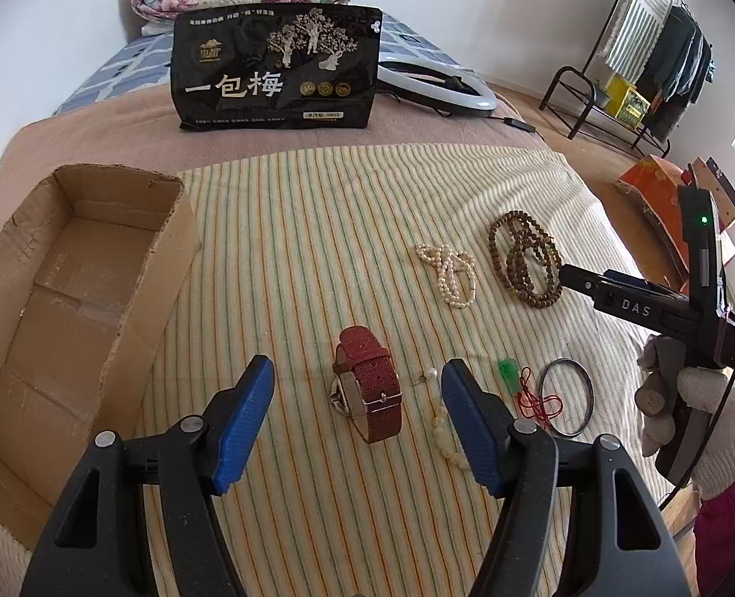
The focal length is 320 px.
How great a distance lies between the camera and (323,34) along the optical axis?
24.6cm

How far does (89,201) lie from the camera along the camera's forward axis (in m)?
0.18

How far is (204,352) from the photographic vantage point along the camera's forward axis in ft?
0.60

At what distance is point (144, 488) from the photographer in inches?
5.17

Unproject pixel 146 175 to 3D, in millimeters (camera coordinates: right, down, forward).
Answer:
(-152, -83, 166)

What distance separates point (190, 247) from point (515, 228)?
301 mm

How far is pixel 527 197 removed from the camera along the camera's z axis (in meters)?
0.33

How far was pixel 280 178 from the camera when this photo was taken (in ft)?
0.89

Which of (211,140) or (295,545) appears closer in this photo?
(295,545)

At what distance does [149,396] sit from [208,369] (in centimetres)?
4.6

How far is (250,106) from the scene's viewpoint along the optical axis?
28.6 cm

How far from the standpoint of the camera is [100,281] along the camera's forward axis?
0.18m

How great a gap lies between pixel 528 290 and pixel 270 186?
0.813 ft

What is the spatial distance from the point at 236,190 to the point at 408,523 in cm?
29.1

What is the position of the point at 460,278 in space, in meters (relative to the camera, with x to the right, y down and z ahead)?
(0.077, -0.016, 0.253)

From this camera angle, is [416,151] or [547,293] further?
[416,151]

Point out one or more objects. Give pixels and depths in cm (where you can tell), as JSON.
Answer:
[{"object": "open cardboard box", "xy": [62, 307]}, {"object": "cream bead bracelet", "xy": [443, 432]}, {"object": "red-strapped watch", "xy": [368, 392], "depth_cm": 14.2}, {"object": "pearl necklace", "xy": [449, 274]}, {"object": "black snack bag", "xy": [277, 66], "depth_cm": 26.5}, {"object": "dark bangle", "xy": [565, 396]}]

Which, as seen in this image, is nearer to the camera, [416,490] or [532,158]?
[416,490]
